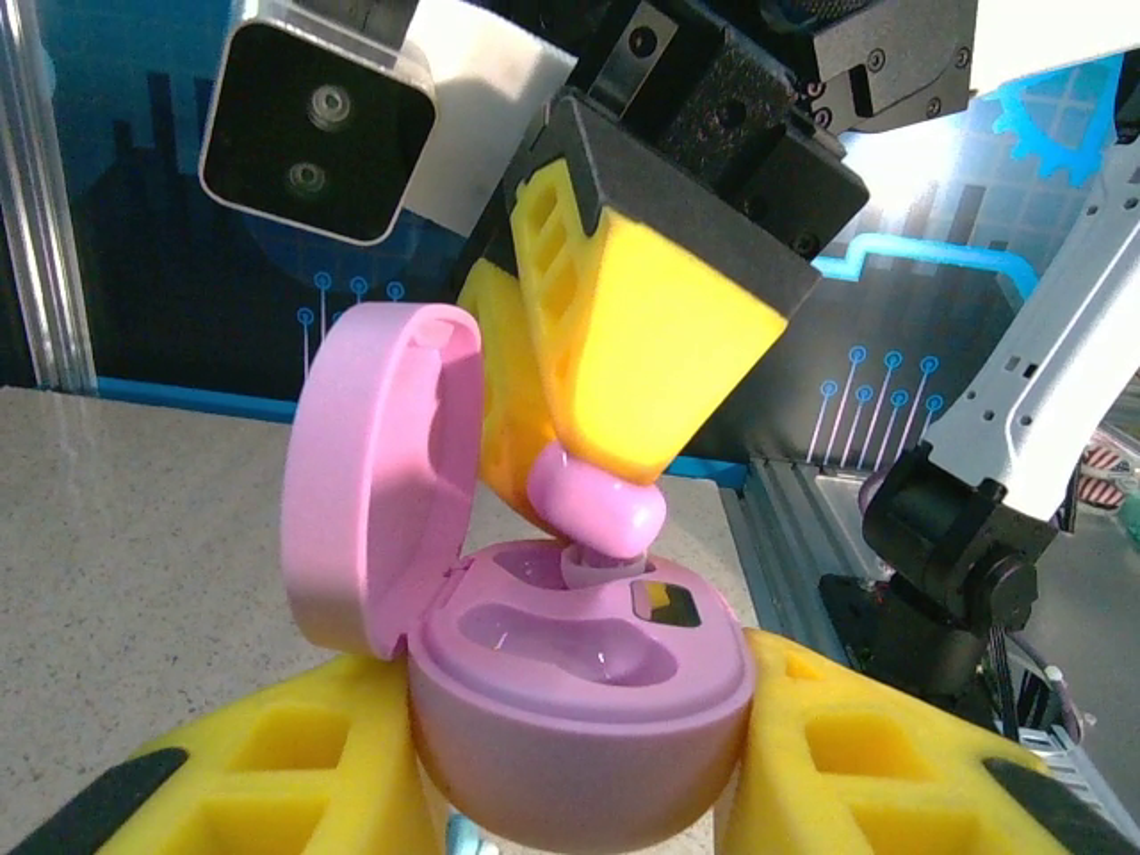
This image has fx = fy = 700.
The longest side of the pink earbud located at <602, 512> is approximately 2.0 centimetres.
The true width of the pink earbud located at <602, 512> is 1.0 centimetres.
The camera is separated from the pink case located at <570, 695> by 6.5 centimetres.
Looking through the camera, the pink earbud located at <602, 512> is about 9.3 centimetres away.
